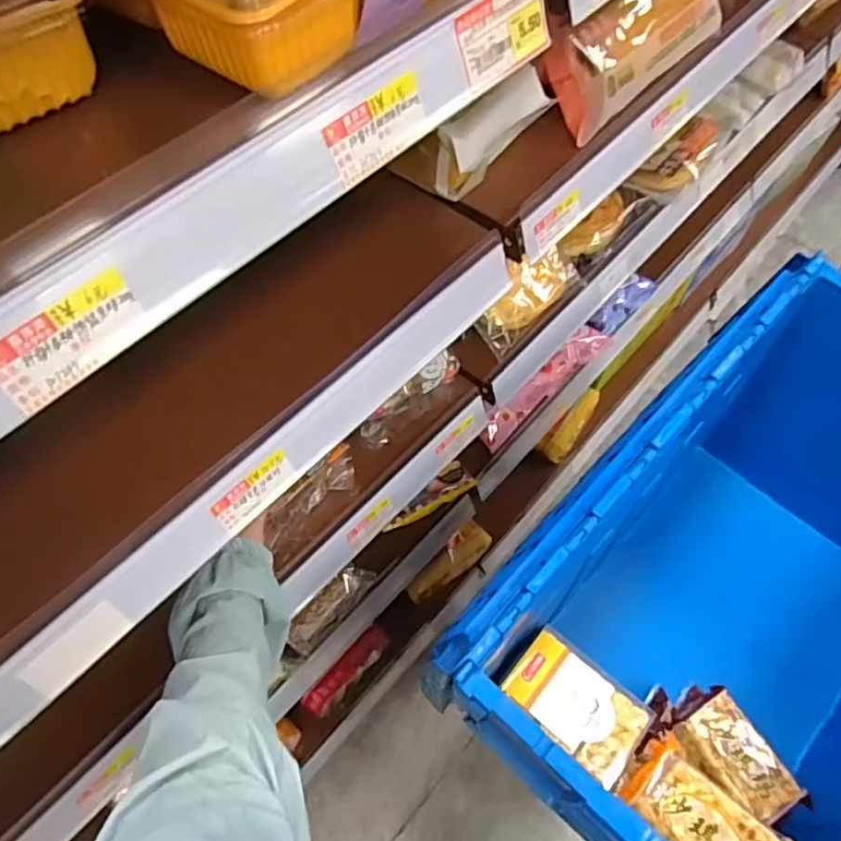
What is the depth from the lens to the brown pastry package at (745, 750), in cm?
67.9
